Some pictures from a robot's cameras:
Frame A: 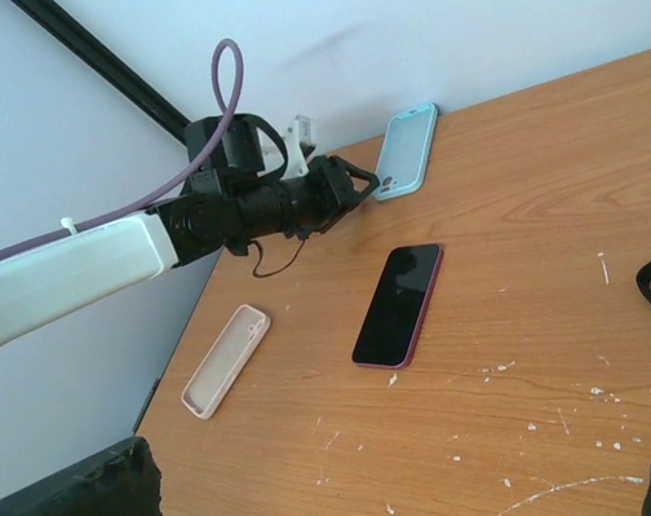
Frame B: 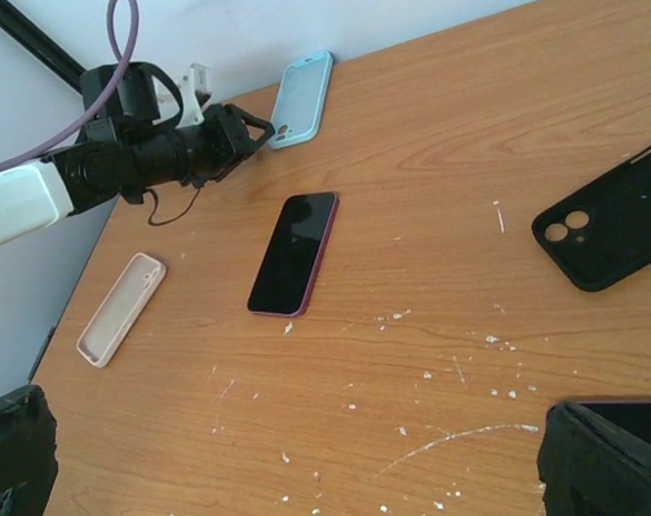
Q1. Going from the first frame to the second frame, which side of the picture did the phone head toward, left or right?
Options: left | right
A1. left

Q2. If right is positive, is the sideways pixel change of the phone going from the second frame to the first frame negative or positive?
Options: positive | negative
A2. positive

